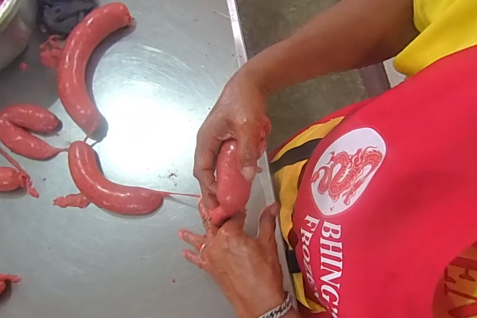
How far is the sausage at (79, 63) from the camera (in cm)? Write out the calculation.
Endpoints: (121, 2), (82, 131)
Real span: about 24.0 cm
Span in pixels = sqrt((121 - 82)^2 + (131 - 2)^2) = 135 px
Focal length: about 300 px
Depth = focal length * real span / span in pixels = 300 * 24.0 / 135 = 53.3 cm
